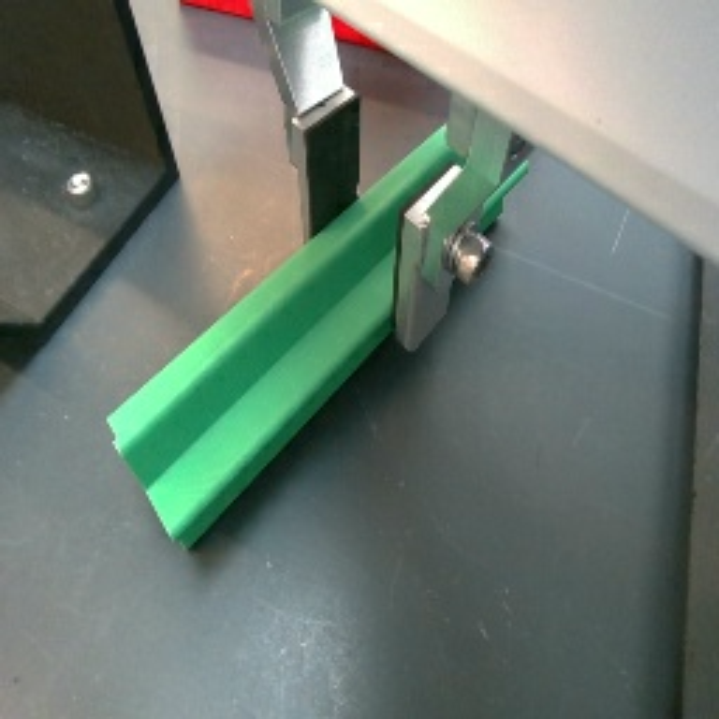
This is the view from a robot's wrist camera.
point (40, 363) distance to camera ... 152 millimetres
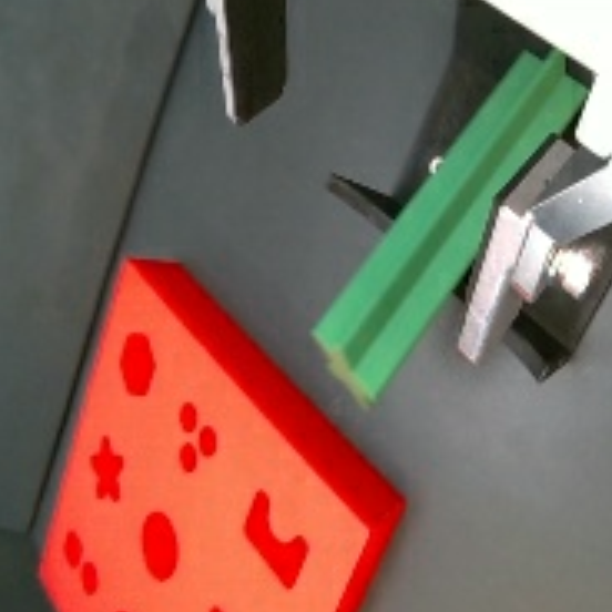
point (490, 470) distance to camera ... 285 millimetres
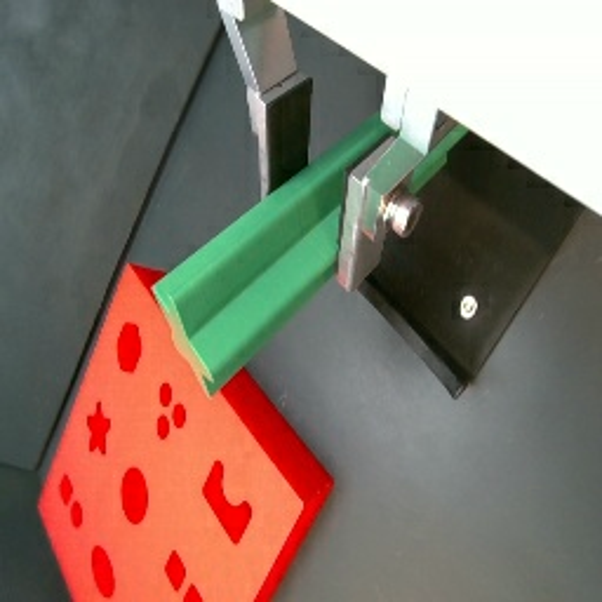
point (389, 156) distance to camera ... 117 millimetres
